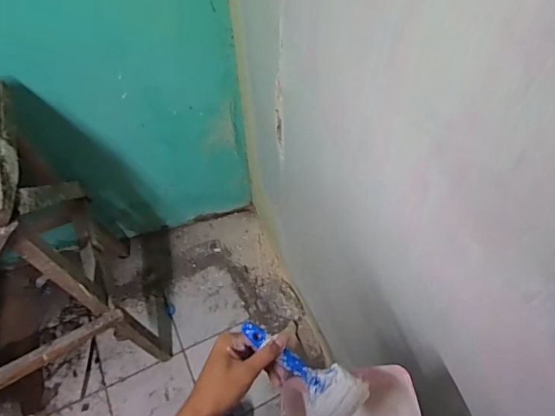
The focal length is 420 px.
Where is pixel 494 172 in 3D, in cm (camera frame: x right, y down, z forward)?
(23.2, -3.8, 41.9)

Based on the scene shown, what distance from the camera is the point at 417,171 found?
1.864 feet

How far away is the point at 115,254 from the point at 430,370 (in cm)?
140.0

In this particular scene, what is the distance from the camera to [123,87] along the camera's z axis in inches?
51.04

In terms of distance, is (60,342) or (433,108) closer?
(433,108)

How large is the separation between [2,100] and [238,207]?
100.3cm

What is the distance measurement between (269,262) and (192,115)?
28.40 inches

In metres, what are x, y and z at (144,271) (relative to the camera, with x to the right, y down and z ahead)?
(-0.527, 0.254, 1.825)

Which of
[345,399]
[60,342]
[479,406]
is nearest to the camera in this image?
[345,399]

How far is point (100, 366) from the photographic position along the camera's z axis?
64.52 inches

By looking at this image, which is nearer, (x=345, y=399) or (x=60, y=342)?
(x=345, y=399)

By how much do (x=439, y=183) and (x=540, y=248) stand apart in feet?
0.518

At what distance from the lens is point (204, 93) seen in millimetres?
1378

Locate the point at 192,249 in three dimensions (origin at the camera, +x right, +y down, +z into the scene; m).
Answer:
(-0.349, 0.174, 1.882)

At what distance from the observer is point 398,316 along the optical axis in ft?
2.704

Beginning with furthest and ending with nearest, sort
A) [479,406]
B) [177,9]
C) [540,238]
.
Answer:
[177,9] > [479,406] > [540,238]

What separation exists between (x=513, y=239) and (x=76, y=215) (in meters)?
1.376

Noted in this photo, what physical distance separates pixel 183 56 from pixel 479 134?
1029 mm

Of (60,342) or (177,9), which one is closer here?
(177,9)

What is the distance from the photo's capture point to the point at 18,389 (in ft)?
5.147

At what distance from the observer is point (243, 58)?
1.249 meters

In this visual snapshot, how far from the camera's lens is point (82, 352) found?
1658 mm

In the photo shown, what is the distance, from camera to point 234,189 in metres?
1.797
